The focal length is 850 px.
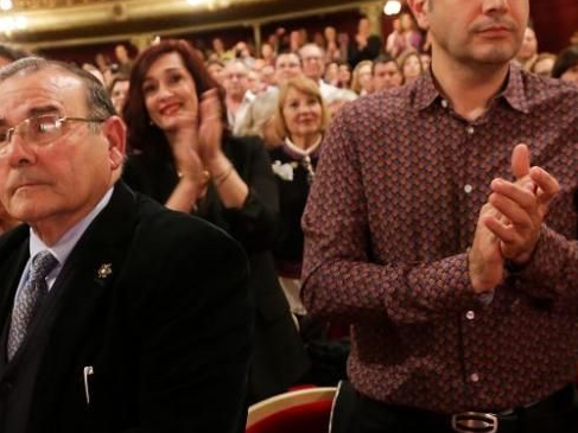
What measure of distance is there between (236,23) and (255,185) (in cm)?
1353

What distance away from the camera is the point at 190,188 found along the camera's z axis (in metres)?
2.12

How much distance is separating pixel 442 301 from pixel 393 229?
0.60 feet

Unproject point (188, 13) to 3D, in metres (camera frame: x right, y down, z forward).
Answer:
(-1.81, -3.60, 15.29)

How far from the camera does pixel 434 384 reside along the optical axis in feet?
4.44

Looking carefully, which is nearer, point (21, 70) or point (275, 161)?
point (21, 70)

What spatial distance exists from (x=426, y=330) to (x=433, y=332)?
12mm

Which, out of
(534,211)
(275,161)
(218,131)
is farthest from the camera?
(275,161)

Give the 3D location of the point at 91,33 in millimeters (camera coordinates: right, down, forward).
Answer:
(-3710, -3438, 15944)

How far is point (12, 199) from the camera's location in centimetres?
124

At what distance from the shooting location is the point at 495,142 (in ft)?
4.58

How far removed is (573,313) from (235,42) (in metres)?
15.2

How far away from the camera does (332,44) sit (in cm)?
1128

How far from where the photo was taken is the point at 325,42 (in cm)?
1311

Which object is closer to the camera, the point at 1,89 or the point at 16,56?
the point at 1,89

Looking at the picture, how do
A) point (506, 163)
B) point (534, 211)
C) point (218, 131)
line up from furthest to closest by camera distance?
point (218, 131), point (506, 163), point (534, 211)

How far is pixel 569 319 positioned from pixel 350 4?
13449 millimetres

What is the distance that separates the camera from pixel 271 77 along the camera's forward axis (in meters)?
7.79

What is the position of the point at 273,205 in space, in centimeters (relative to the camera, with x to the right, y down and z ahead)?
(-4, -3, 229)

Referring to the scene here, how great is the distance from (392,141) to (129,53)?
1493cm

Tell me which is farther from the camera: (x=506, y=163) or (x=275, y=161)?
(x=275, y=161)

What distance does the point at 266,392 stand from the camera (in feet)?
7.17

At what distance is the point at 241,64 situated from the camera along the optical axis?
5.33 metres
